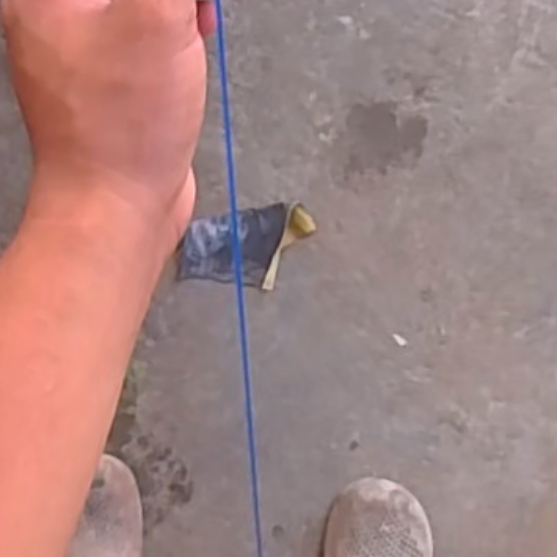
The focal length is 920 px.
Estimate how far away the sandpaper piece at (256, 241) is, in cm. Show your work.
Opposite edges: (185, 233), (314, 233)
Actual size: about 13.8 cm
Apparent size = 314 - 185 = 129 px
Distance from the camera = focal length * actual size / apparent size = 920 * 13.8 / 129 = 98.4 cm
